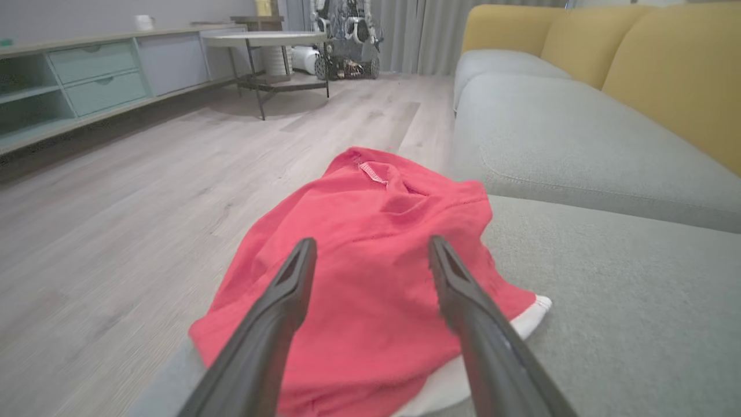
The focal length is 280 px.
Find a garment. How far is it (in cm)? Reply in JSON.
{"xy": [370, 272], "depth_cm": 16.9}
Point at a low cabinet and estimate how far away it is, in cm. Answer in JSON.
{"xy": [75, 75], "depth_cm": 126.5}
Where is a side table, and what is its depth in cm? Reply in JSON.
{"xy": [266, 40], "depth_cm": 162.3}
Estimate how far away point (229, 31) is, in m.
2.040
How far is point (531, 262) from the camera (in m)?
0.275
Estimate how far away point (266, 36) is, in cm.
163.0
